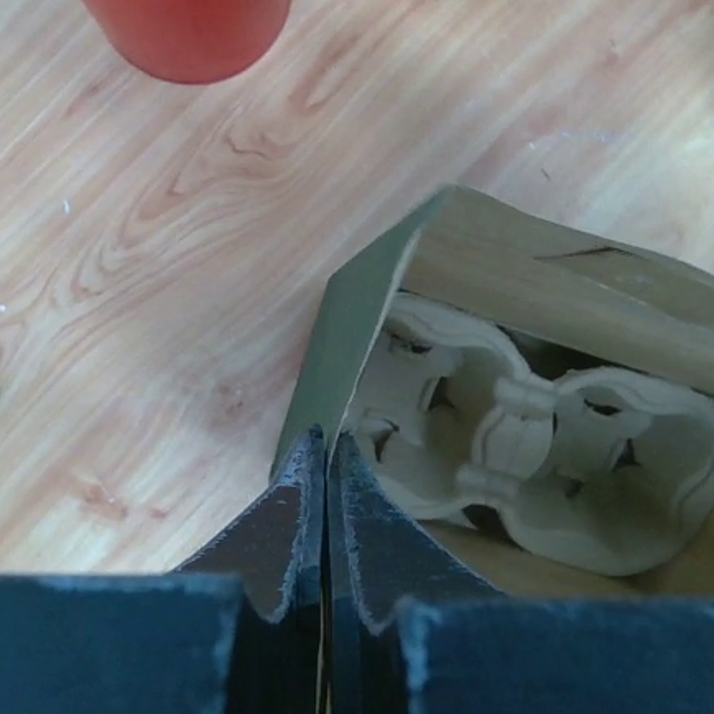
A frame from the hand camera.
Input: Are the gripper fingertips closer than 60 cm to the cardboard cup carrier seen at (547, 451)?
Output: yes
